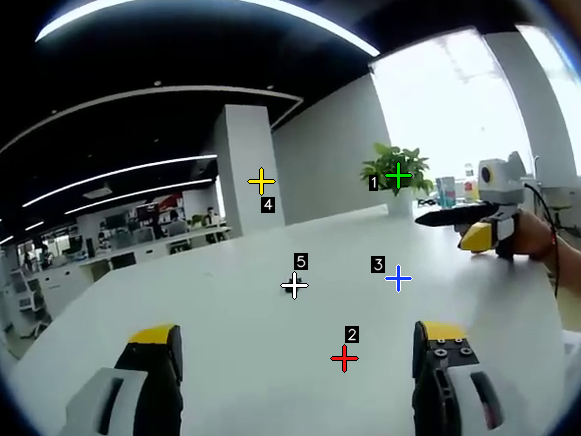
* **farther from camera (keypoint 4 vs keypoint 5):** Keypoint 4
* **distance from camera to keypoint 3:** 27 cm
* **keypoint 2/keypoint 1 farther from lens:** Keypoint 1
